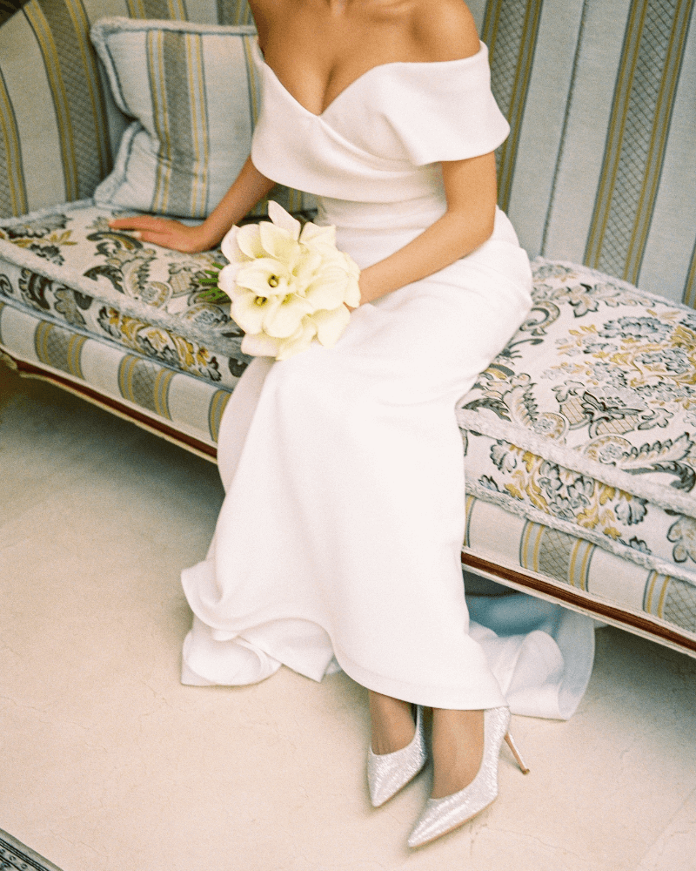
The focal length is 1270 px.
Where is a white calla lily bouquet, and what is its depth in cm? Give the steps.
Position in the image: (288, 285)
Endpoints: (258, 224), (323, 344)
Apparent size = √((323 - 258)² + (344 - 224)²) = 136 px
Physical size ≈ 21.5 cm
Depth = focal length × physical size / apparent size = 1270 × 21.5 / 136 = 200.8 cm
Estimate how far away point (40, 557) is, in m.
2.509
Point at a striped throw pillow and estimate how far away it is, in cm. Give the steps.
Position in the image: (177, 112)
Endpoints: (177, 215), (178, 22)
Apparent size = √((178 - 177)² + (215 - 22)²) = 193 px
Physical size ≈ 40.0 cm
Depth = focal length × physical size / apparent size = 1270 × 40.0 / 193 = 263.2 cm
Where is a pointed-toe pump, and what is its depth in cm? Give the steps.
Position in the image: (474, 792)
Endpoints: (420, 846), (509, 710)
Apparent size = √((509 - 420)² + (846 - 710)²) = 163 px
Physical size ≈ 25.1 cm
Depth = focal length × physical size / apparent size = 1270 × 25.1 / 163 = 195.6 cm
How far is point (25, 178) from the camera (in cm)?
262.5
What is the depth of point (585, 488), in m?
1.992
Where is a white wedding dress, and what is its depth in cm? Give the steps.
Position in the image: (375, 431)
Endpoints: (370, 687), (385, 65)
Apparent size = √((385 - 370)² + (687 - 65)²) = 622 px
Physical size ≈ 103.7 cm
Depth = focal length × physical size / apparent size = 1270 × 103.7 / 622 = 211.7 cm
